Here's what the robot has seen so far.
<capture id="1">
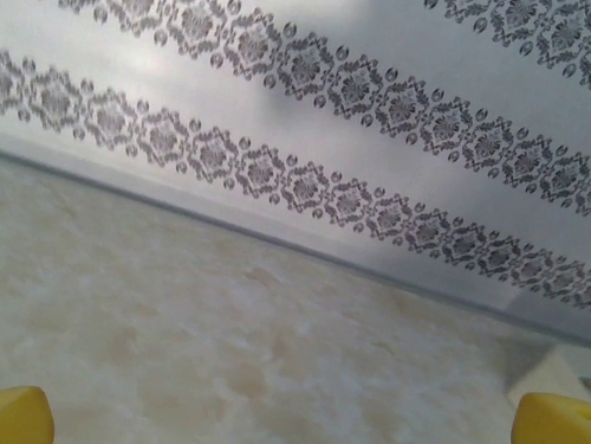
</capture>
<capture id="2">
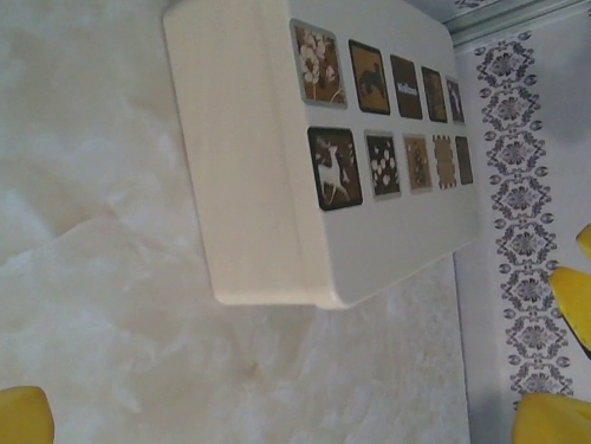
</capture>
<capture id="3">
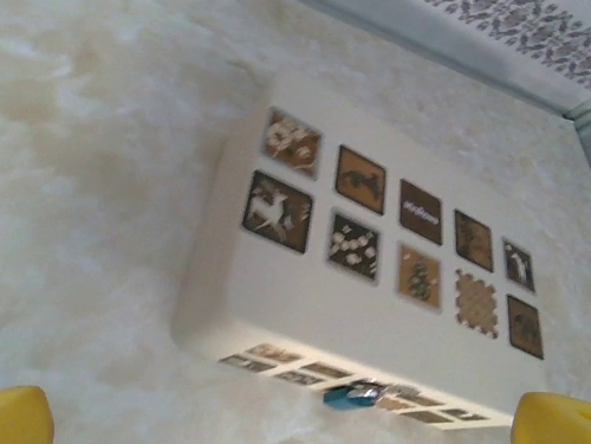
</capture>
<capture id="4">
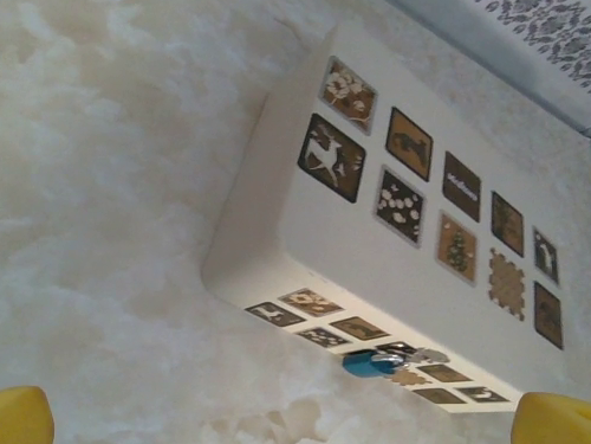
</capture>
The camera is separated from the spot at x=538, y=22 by 61 centimetres.
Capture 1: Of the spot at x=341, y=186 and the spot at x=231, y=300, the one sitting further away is the spot at x=341, y=186.
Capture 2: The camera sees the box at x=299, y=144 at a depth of 21 centimetres.
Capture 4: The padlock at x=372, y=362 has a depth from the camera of 29 centimetres.
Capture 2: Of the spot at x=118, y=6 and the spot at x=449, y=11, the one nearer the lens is the spot at x=118, y=6.
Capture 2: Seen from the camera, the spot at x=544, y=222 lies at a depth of 60 centimetres.
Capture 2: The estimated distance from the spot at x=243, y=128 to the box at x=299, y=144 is 4 centimetres.
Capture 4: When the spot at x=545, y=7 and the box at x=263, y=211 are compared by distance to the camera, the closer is the box at x=263, y=211.
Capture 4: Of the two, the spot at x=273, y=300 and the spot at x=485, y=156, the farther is the spot at x=485, y=156.
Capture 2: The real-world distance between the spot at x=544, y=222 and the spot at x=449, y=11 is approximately 30 centimetres.
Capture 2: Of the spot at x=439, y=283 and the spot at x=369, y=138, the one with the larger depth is the spot at x=439, y=283.
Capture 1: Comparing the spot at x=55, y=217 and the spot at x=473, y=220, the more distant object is the spot at x=473, y=220.
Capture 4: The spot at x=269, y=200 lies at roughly 23 centimetres from the camera.
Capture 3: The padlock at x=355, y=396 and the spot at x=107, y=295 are 16 centimetres apart.
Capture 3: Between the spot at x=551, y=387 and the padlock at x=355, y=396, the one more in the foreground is the padlock at x=355, y=396.
